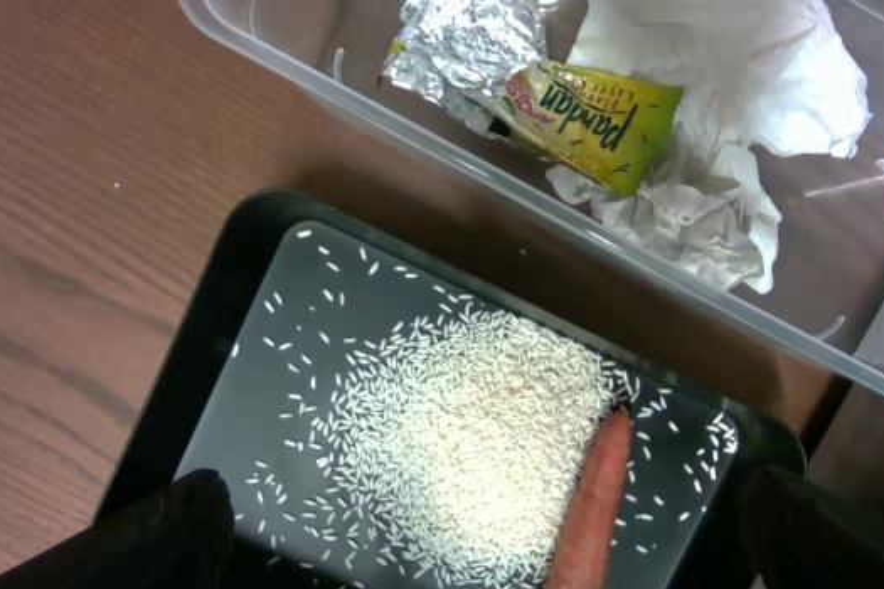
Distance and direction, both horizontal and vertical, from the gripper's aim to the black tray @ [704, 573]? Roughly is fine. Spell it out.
Right one hundred ten millimetres and down one hundred sixty-five millimetres
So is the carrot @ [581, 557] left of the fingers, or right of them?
Right
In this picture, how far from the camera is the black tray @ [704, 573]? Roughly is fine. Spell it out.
Two hundred sixty-eight millimetres
